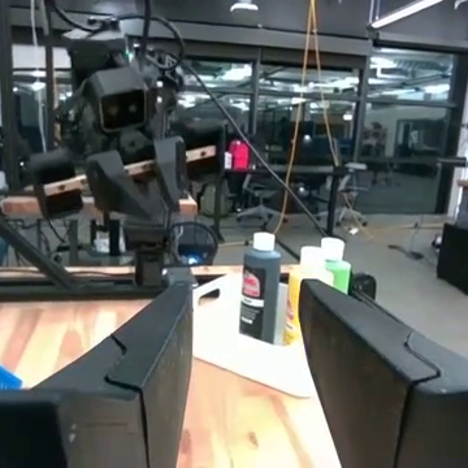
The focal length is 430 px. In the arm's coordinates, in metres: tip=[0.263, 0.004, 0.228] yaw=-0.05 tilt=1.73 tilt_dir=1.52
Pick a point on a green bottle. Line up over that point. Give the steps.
Green bottle: pixel (337, 265)
Spot straight below the gripper: below the image
Error right in the image ≈ 0.138 m
Error up in the image ≈ 0.391 m
Image right, in the arm's axes = (cos(yaw), sin(yaw)) = (cos(-0.05), sin(-0.05)) = (0.999, -0.050)
Image up, in the arm's axes = (-sin(yaw), cos(yaw)) = (0.050, 0.999)
Move = error right × image right + error up × image up = 0.138 × (0.999, -0.050) + 0.391 × (0.050, 0.999) = (0.157, 0.384) m
Goal = tip + move = (0.263, 0.004) + (0.157, 0.384) = (0.420, 0.388) m
Length of the move = √(0.157² + 0.384²) = 0.415 m
Lined up before the move (within 0.02 m)? 0.415 ≥ 0.02, so no
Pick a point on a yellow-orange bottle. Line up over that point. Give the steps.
Yellow-orange bottle: pixel (308, 265)
Spot straight below the gripper: below the image
Error right in the image ≈ 0.092 m
Error up in the image ≈ 0.342 m
Image right, in the arm's axes = (cos(yaw), sin(yaw)) = (cos(-0.05), sin(-0.05)) = (0.999, -0.050)
Image up, in the arm's axes = (-sin(yaw), cos(yaw)) = (0.050, 0.999)
Move = error right × image right + error up × image up = 0.092 × (0.999, -0.050) + 0.342 × (0.050, 0.999) = (0.109, 0.337) m
Goal = tip + move = (0.263, 0.004) + (0.109, 0.337) = (0.372, 0.341) m
Length of the move = √(0.109² + 0.337²) = 0.354 m
Lined up before the move (within 0.02 m)? 0.354 ≥ 0.02, so no
